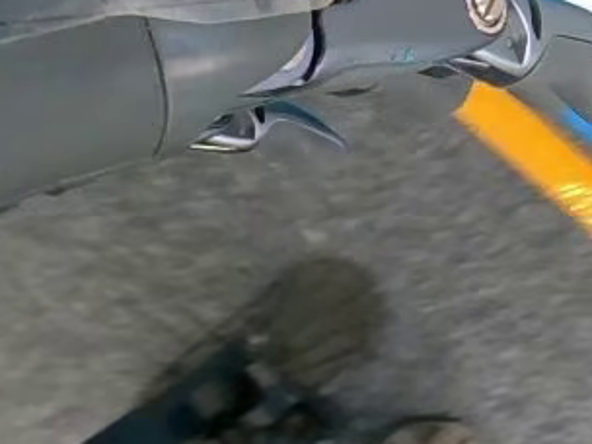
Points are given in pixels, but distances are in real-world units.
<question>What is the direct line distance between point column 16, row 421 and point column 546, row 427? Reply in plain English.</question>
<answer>The Euclidean distance from point column 16, row 421 to point column 546, row 427 measures 442 mm.</answer>
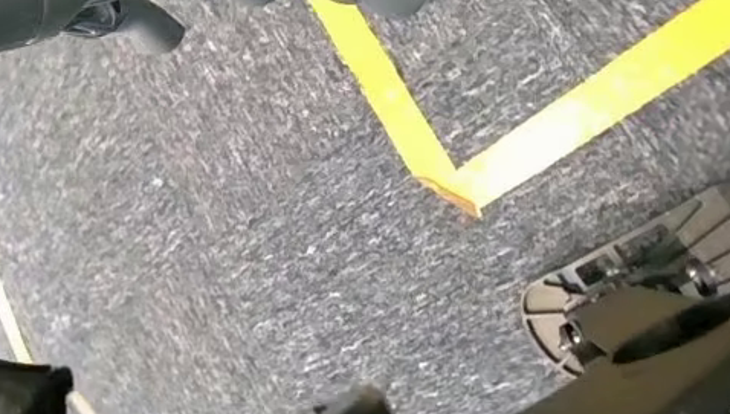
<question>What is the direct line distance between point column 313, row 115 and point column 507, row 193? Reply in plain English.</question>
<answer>The Euclidean distance from point column 313, row 115 to point column 507, row 193 measures 206 mm.</answer>
